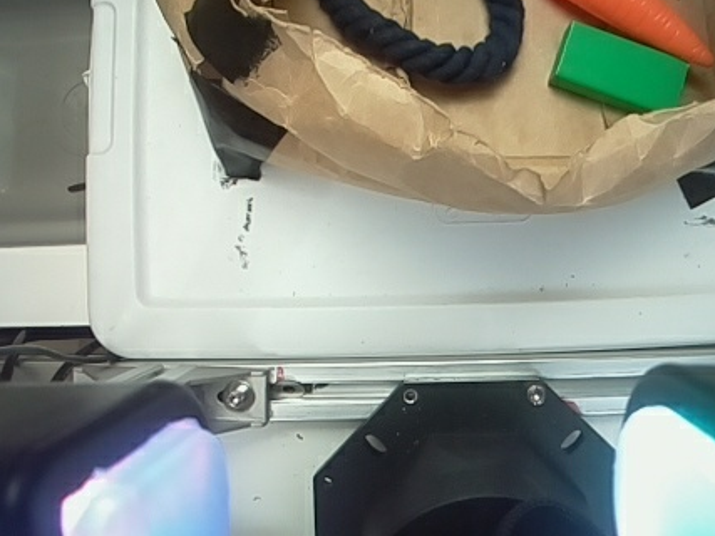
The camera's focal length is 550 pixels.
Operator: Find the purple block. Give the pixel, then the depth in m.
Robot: Not in the image
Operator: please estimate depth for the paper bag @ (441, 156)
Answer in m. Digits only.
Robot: 0.156
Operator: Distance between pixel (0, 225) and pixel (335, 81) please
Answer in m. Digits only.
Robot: 0.272
